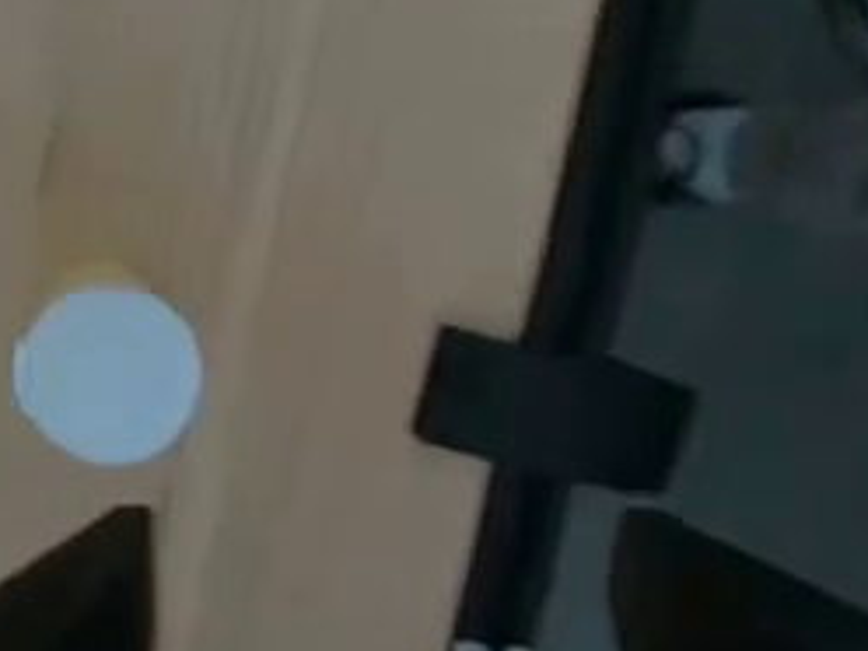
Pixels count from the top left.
Q1. If the gripper drifted off the white cap at (x=106, y=379) and ended up over the black clamp at (x=554, y=407), which way did it drift, left or right?
A1. right

Q2. Would a robot be mistaken if it reported that the black clamp at (x=554, y=407) appears left of the white cap at (x=106, y=379) in the camera image?
A2. yes

